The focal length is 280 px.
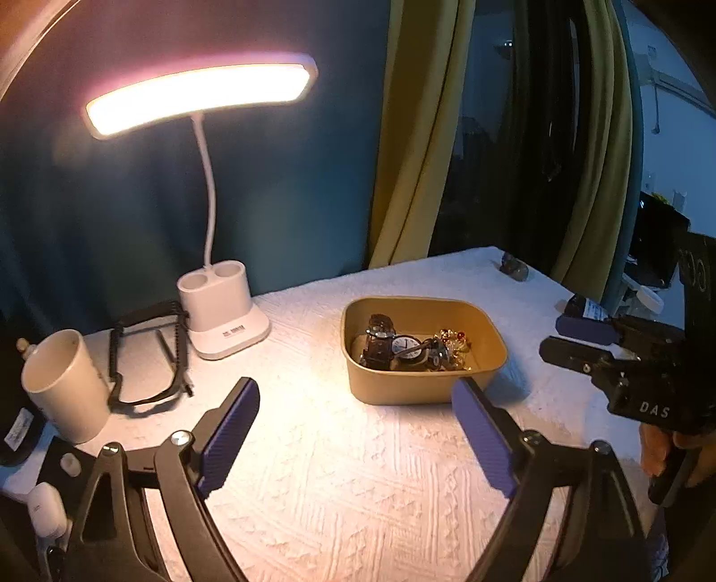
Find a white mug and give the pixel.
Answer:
(62,384)

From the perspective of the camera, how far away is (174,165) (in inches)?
10.01

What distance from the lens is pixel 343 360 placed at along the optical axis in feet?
1.01

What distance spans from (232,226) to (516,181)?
42.77 inches

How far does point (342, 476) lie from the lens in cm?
19.4

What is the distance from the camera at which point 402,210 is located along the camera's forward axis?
432 millimetres

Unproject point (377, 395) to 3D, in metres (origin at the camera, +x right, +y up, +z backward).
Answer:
(0.021, -0.083, -0.244)

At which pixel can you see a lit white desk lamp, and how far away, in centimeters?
(223, 308), 31.6 centimeters

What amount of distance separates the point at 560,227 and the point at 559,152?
11.76 inches

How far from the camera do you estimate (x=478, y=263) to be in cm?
54.5

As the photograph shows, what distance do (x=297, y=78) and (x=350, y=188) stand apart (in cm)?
26.6

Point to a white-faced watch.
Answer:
[406, 347]

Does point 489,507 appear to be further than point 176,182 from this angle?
No

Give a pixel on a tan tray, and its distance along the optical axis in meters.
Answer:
(425, 389), 0.237 meters

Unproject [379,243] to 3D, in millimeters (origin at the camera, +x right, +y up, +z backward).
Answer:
(43, 106, -464)

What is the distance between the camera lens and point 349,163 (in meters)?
0.37

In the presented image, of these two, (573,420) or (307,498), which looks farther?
(573,420)

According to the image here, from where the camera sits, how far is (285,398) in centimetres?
25.8

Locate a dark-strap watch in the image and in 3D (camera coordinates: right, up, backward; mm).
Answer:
[379, 337], at (22, -28, -237)

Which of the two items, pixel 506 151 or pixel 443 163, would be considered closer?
pixel 443 163

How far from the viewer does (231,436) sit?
3.19 inches

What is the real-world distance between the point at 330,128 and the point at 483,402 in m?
0.37
